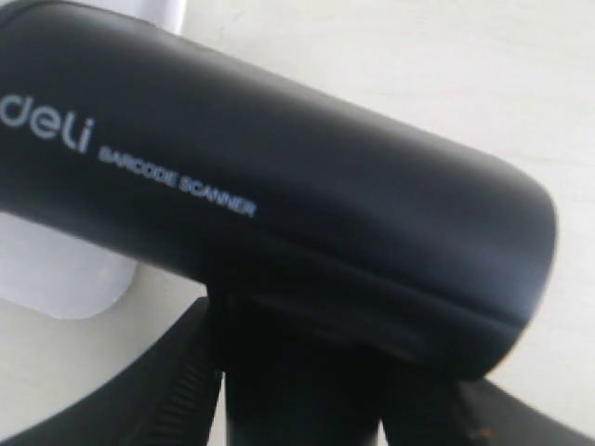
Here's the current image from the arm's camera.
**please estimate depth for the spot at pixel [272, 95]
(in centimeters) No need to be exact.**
That's 8 cm.

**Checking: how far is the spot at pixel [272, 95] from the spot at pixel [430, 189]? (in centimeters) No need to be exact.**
That's roughly 3 cm.

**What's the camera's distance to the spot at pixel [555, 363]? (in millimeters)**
It's about 177 mm away.

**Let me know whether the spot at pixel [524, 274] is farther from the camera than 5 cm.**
Yes

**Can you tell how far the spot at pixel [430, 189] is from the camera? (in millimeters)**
It's 74 mm away.

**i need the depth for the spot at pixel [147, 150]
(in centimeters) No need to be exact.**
The depth is 7 cm.

